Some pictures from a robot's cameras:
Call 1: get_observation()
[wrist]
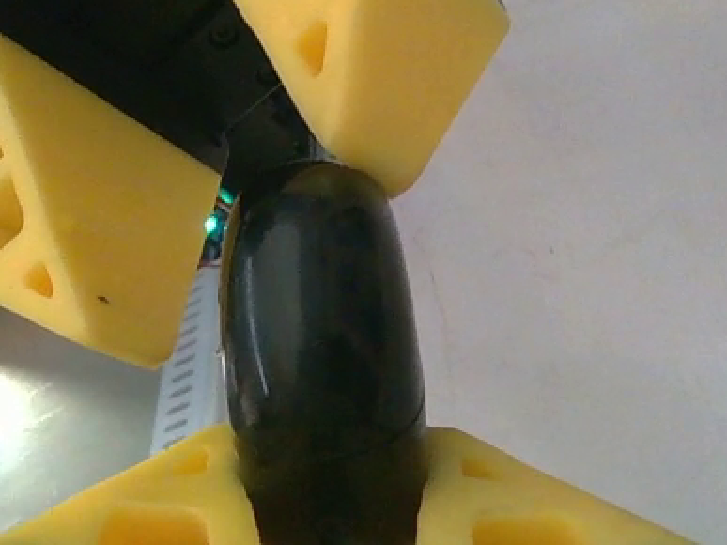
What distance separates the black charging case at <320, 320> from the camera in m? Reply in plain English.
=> In camera coordinates, the black charging case at <320, 320> has a depth of 0.069 m.
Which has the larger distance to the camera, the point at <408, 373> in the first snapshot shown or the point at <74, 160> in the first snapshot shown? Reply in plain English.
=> Ranking the point at <408, 373> in the first snapshot shown and the point at <74, 160> in the first snapshot shown by depth, the farther comes out as the point at <74, 160> in the first snapshot shown.
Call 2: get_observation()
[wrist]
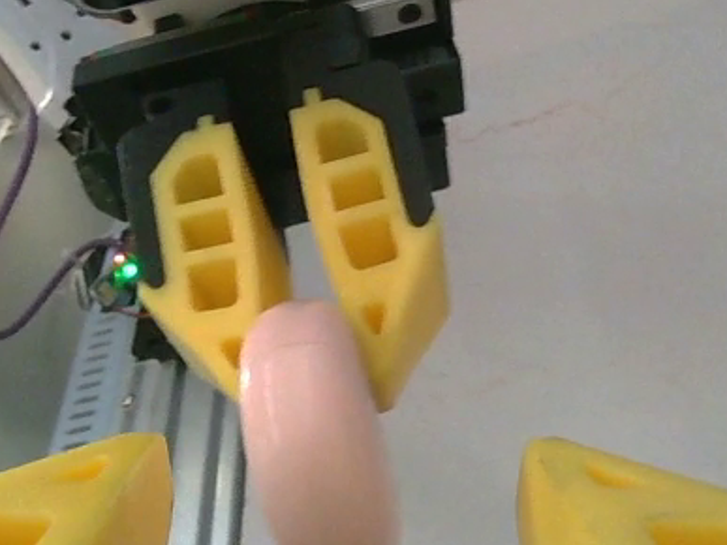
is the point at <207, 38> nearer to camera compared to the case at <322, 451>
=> No.
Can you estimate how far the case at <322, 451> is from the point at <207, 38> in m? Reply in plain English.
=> The distance of the point at <207, 38> from the case at <322, 451> is about 0.103 m.
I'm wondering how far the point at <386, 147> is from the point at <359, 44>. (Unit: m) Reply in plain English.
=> A string stretched from the point at <359, 44> to the point at <386, 147> would measure 0.027 m.
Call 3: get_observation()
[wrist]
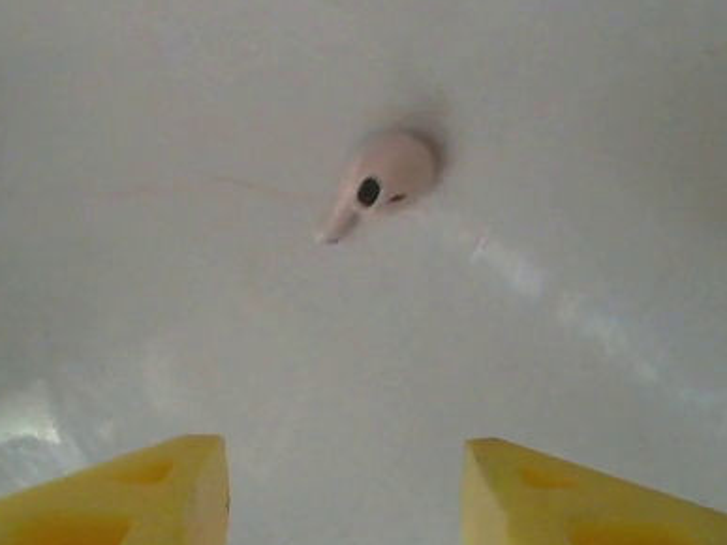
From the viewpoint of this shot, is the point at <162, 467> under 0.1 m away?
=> Yes.
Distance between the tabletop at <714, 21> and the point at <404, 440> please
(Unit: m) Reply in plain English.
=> The Euclidean distance from the tabletop at <714, 21> to the point at <404, 440> measures 0.102 m.
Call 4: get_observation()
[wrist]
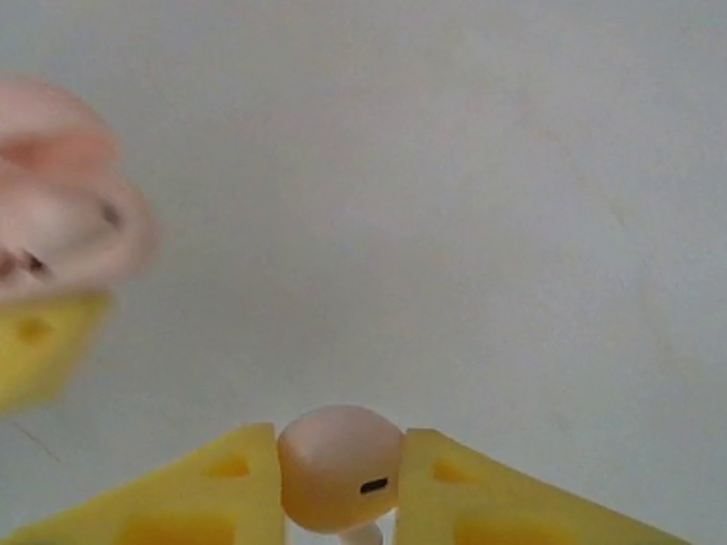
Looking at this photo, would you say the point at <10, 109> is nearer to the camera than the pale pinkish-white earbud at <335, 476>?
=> No.
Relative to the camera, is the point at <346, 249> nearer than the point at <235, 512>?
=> No.
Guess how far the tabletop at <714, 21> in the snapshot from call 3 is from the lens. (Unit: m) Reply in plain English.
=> From the lens, the tabletop at <714, 21> in the snapshot from call 3 is about 0.098 m away.
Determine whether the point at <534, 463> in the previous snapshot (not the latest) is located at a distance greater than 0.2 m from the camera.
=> No.
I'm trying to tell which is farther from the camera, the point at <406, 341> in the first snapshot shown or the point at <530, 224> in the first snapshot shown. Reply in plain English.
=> Checking the point at <406, 341> in the first snapshot shown against the point at <530, 224> in the first snapshot shown, the farther from the camera turns out to be the point at <530, 224> in the first snapshot shown.
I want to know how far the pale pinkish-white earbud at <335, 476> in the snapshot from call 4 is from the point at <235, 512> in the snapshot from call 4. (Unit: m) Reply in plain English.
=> Taking depth into account, the pale pinkish-white earbud at <335, 476> in the snapshot from call 4 and the point at <235, 512> in the snapshot from call 4 are 0.017 m apart.
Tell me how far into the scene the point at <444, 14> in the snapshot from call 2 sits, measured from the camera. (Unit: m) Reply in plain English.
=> The point at <444, 14> in the snapshot from call 2 lies at roughly 0.180 m from the camera.
